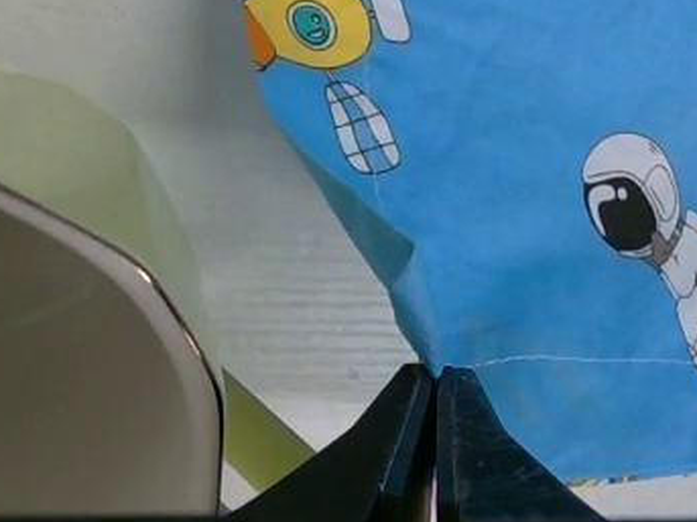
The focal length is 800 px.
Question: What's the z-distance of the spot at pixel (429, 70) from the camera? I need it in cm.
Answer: Approximately 20 cm

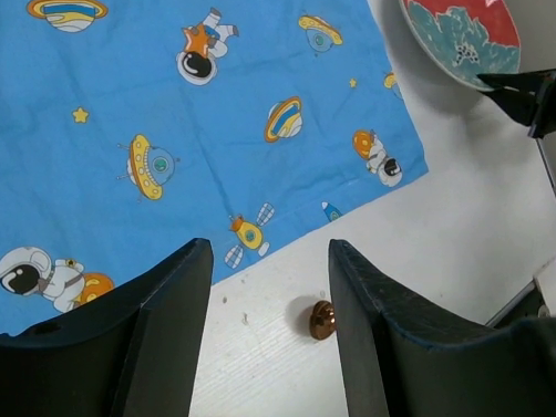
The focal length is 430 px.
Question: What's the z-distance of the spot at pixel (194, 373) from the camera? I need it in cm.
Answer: Approximately 13 cm

